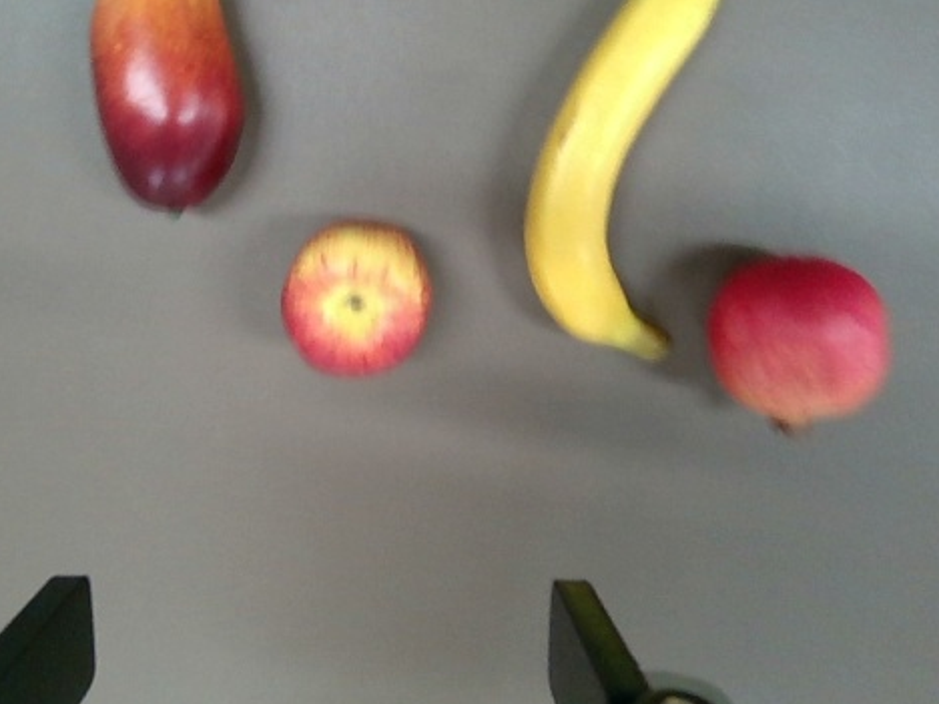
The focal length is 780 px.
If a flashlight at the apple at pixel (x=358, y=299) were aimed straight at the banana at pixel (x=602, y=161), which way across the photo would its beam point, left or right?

Right

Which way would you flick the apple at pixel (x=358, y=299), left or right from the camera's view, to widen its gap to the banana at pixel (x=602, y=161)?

Left

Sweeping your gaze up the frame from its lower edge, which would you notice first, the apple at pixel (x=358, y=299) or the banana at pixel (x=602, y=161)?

The apple

